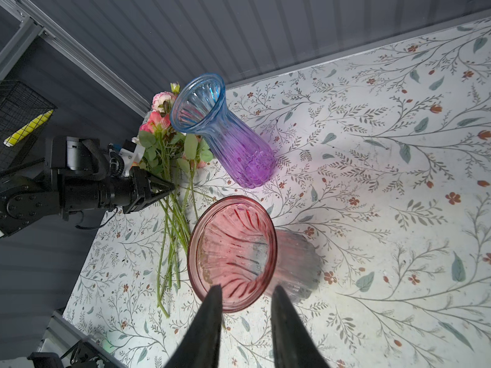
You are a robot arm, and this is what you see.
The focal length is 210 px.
How far away from the viewer does the vase at pixel column 237, row 154 sit, in inches? Roughly is fine. -> The camera is 14 in from the vase at pixel column 237, row 154.
If the jaws kept going straight ahead, would they pass within 1 in of the vase at pixel column 237, row 154? -> no
